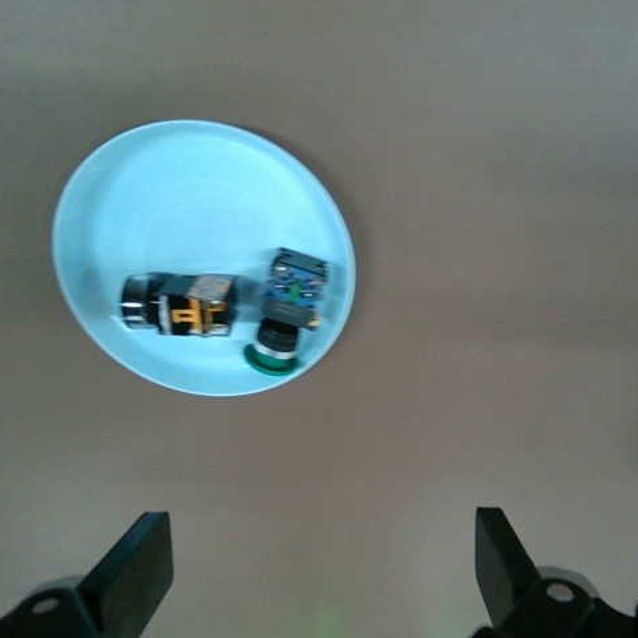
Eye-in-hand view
From the hand's current position, the orange switch at [180, 306] is to the left.
From the hand's current position, the plate at [182, 186] is to the left.
The depth at the orange switch at [180, 306] is 31.4 centimeters.
The forward offset of the plate at [182, 186] from the gripper's fingertips along the approach axis is 16.4 centimeters.
